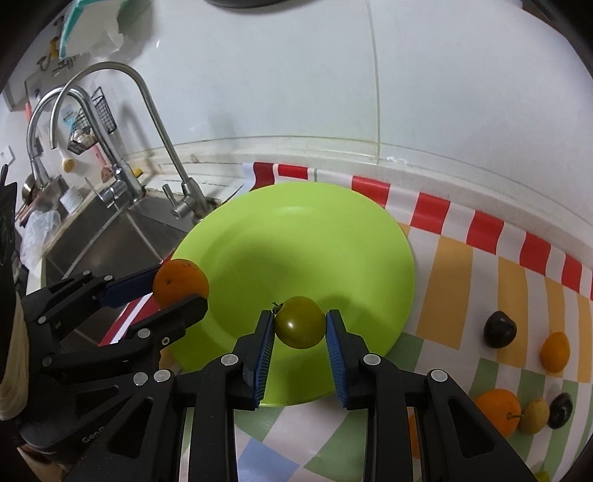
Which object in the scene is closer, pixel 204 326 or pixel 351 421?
pixel 351 421

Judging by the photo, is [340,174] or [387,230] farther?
[340,174]

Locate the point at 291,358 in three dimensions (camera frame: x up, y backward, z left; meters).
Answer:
(-0.067, -0.138, 0.005)

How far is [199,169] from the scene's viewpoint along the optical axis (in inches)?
14.08

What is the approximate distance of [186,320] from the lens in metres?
0.119

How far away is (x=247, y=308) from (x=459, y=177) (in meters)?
0.234

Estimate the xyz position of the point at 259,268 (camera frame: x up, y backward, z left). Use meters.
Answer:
(-0.011, -0.199, 0.035)

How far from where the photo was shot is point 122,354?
0.072 meters

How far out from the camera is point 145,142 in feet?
1.325

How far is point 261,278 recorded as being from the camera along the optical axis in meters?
0.192

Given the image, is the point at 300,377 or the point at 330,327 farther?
the point at 300,377

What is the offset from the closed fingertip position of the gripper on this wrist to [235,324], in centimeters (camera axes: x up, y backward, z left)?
(-1.7, -3.7, 5.0)

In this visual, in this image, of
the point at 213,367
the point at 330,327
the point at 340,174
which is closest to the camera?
the point at 213,367

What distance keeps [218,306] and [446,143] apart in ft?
0.838

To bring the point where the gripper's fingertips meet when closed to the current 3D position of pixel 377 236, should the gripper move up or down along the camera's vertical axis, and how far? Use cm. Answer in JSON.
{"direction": "up", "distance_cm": 5.2}

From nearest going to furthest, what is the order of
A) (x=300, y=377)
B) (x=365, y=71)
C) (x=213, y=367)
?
1. (x=213, y=367)
2. (x=300, y=377)
3. (x=365, y=71)

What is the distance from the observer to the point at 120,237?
34.2 centimetres

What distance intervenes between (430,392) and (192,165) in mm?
439

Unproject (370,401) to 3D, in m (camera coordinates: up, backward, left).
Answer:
(-0.049, -0.062, -0.024)

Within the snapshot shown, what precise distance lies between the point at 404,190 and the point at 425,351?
154 mm

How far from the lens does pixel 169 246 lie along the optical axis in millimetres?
283

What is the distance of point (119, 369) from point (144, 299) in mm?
157

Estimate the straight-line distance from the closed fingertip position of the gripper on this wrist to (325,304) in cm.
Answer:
4.1

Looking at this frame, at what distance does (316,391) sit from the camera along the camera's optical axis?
0.115 meters

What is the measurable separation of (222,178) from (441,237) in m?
0.317

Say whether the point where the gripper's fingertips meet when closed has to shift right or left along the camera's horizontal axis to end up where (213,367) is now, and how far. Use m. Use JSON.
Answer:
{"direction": "left", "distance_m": 0.031}

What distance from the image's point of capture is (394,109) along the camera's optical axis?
0.170m
